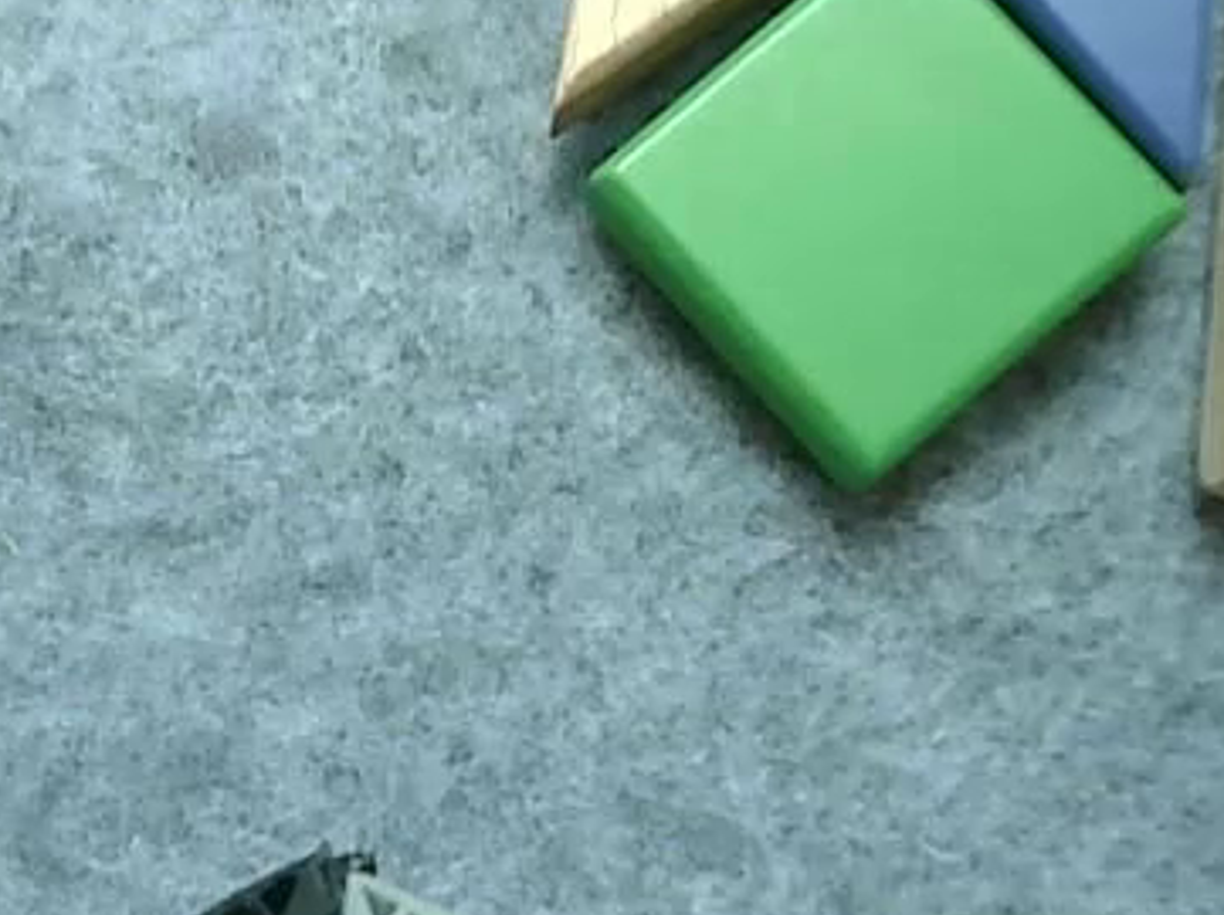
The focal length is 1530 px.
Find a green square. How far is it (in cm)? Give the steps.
Location: (883, 194)
Edges: (717, 345), (1044, 55)
Size in the image = sqrt((1044 - 717)**2 + (345 - 55)**2) = 437 px
Actual size ~ 3.6 cm
Depth = focal length * actual size / size in the image = 1530 * 3.6 / 437 = 12.6 cm
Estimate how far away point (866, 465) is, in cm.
12.6
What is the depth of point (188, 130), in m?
0.14
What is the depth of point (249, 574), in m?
0.14
